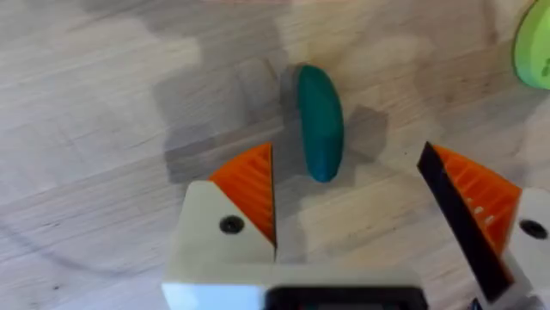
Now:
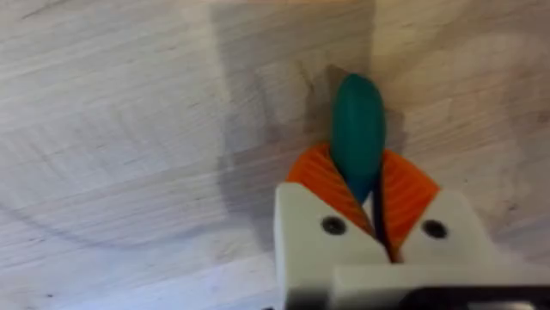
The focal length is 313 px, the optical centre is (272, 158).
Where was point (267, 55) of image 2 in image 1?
[242, 55]
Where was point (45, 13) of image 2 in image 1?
[81, 27]
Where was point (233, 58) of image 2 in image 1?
[217, 58]
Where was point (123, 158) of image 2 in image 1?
[132, 141]
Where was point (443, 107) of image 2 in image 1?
[374, 91]
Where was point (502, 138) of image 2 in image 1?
[422, 114]
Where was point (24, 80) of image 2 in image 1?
[58, 77]
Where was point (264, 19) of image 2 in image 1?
[238, 29]
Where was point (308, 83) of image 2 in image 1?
[274, 75]
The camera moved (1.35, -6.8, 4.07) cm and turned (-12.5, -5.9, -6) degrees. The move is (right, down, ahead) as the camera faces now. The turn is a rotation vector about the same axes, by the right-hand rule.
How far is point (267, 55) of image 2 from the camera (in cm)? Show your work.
In image 1: (242, 55)
Lens distortion: small
Without the rotation = (242, 55) rotated by (12.5, 5.9, 6) degrees = (289, -29)
Disparity in y = -29 − 55 = -84 px
Pixels from centre = -29 − 158 = -187 px
Depth = (focal length × move down − pixels from centre × move ahead) ÷ disparity = (313 × (-6.8) − (-187) × 4.07) ÷ (-84) = (-2128.4 − (-761.09)) ÷ (-84) = -1367.31 ÷ (-84) = 16.3 cm
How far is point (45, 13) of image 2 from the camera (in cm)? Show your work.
In image 1: (81, 27)
Lens distortion: small
Without the rotation = (81, 27) rotated by (12.5, 5.9, 6) degrees = (121, -72)
Disparity in y = -72 − 13 = -85 px
Pixels from centre = -72 − 158 = -230 px
Depth = (focal length × move down − pixels from centre × move ahead) ÷ disparity = (313 × (-6.8) − (-230) × 4.07) ÷ (-85) = (-2128.4 − (-936.1)) ÷ (-85) = -1192.3 ÷ (-85) = 14.0 cm
